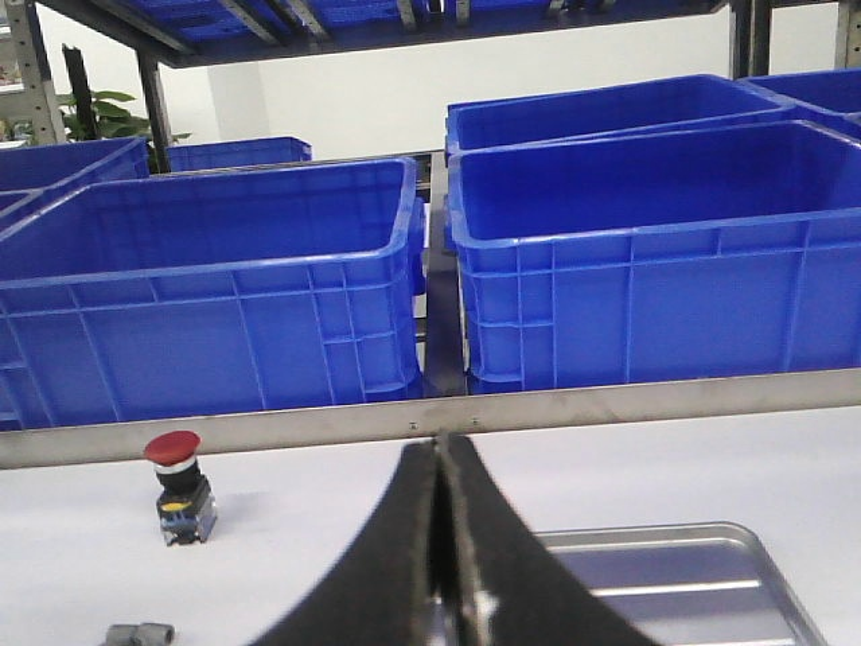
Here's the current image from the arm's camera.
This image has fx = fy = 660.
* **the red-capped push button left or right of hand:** Left.
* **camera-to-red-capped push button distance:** 47.2 centimeters.
